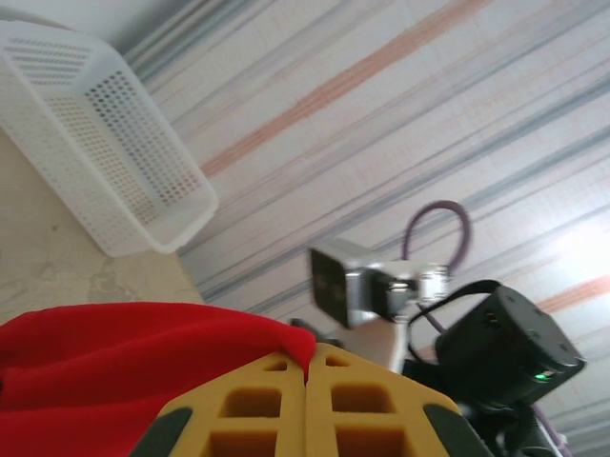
By my estimate, point (416, 296) is 19 cm from the camera.
By my estimate, point (91, 158) is 62 cm from the camera.
By my estimate, point (81, 89) is 66 cm from the camera.
By my estimate, point (157, 151) is 70 cm from the camera.
